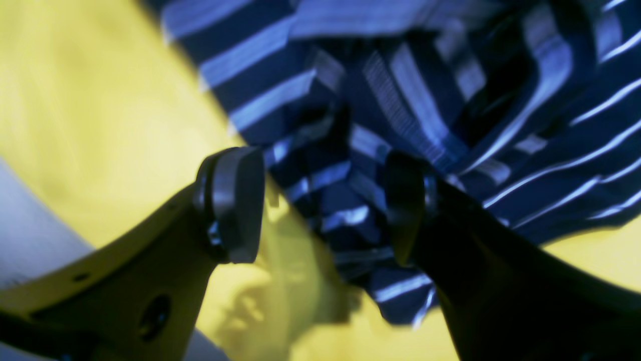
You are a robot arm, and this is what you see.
Report the depth difference of point (258,343) with respect to point (114,184). Give it in mm.
69 millimetres

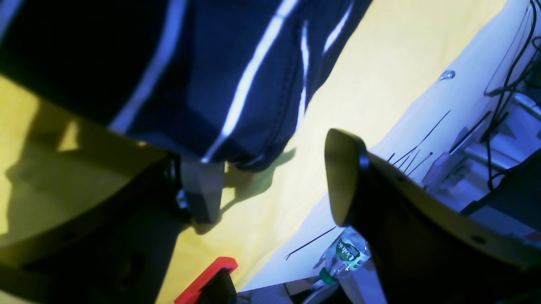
Report the depth difference of point (347,265) with respect to point (403,151). Give it in mm.
104 millimetres

